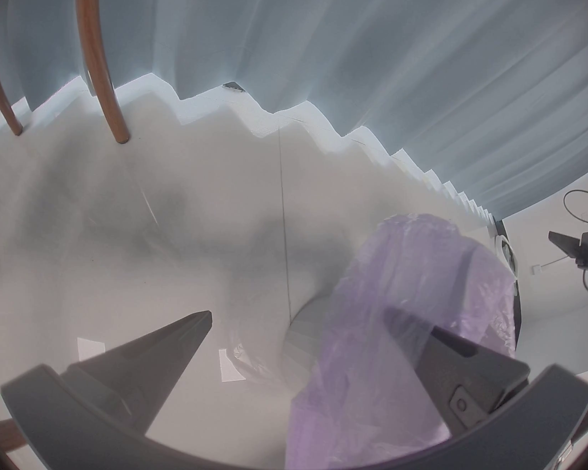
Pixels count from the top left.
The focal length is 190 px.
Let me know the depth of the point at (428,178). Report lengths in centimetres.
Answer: approx. 65.9 centimetres
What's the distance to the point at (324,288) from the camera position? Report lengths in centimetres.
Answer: approx. 30.9 centimetres
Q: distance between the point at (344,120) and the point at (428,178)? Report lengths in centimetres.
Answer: approx. 53.0 centimetres
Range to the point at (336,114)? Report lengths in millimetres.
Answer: approx. 390 millimetres
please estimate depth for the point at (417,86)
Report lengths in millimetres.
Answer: approx. 328 millimetres
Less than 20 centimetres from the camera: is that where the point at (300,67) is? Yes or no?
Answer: no
